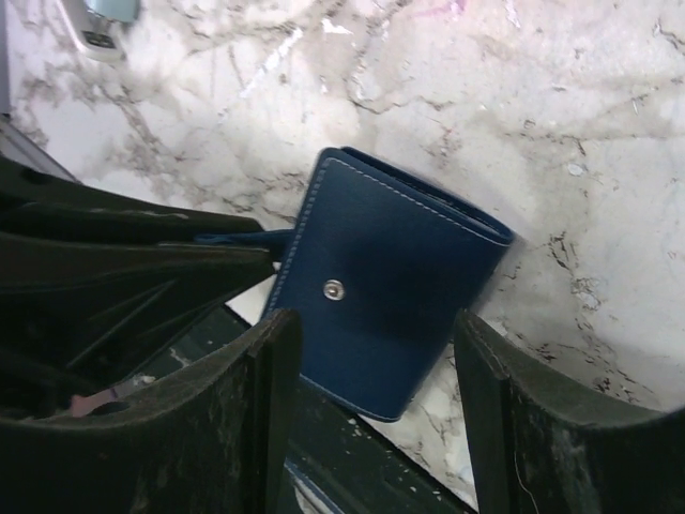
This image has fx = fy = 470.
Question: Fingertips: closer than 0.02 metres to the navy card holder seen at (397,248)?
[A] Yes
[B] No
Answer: B

